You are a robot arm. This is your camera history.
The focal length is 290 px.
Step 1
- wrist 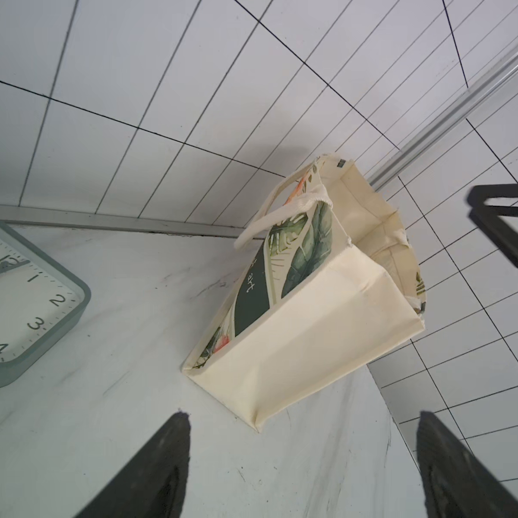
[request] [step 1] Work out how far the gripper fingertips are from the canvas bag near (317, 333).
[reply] Roughly 222 millimetres
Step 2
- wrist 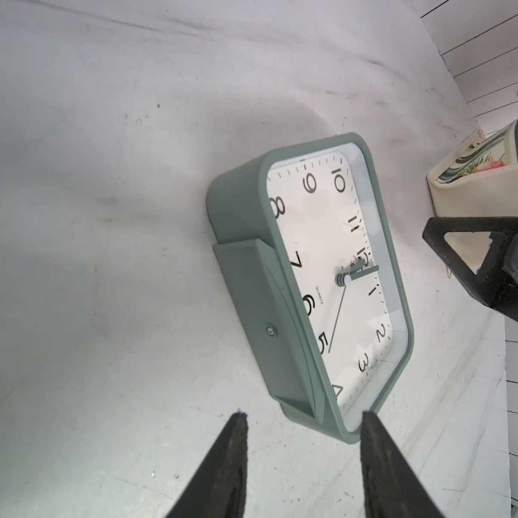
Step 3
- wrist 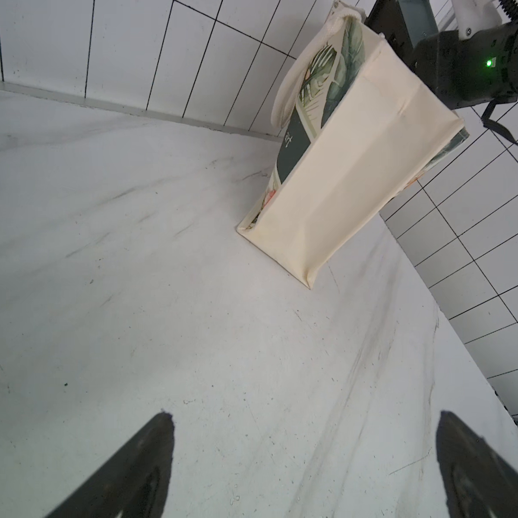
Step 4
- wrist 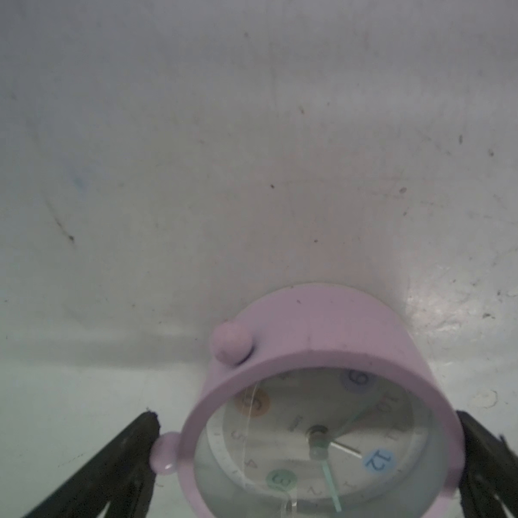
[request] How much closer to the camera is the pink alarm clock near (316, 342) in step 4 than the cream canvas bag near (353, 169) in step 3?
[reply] 262 millimetres
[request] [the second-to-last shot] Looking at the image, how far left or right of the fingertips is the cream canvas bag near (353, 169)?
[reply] Right 65 millimetres
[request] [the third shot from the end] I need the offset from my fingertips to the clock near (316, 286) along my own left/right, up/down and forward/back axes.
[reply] Right 11 millimetres, then up 5 millimetres, then forward 72 millimetres
